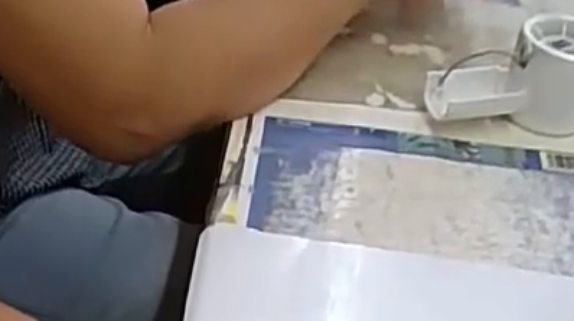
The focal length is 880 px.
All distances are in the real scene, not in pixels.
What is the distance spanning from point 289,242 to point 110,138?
0.12m

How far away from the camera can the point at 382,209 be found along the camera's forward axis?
49.6 centimetres

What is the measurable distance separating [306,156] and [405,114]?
85 mm

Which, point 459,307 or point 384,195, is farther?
point 384,195

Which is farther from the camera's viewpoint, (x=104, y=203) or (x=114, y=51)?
(x=104, y=203)

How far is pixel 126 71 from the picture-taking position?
1.606 ft

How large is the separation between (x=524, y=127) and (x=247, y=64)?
18.2 cm

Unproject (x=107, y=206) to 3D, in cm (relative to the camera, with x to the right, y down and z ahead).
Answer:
(-15.2, 3.9, 74.0)

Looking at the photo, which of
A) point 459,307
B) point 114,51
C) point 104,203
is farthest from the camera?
point 104,203

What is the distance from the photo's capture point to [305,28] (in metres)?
0.55

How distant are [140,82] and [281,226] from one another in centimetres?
11.4

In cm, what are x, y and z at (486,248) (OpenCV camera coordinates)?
(10.9, 4.8, 48.1)

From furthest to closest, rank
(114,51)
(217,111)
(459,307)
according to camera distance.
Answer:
(217,111)
(114,51)
(459,307)

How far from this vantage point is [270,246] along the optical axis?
1.509 feet

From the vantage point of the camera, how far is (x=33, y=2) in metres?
0.46

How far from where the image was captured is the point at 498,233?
492 millimetres

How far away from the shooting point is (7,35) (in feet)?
1.54

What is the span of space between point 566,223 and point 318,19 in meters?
0.19

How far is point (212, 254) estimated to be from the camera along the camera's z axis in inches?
17.92

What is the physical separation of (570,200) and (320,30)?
0.18 m

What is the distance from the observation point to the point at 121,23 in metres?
0.48

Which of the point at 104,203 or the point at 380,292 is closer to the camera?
the point at 380,292

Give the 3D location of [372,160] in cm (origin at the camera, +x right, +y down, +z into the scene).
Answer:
(5.1, 0.0, 52.4)
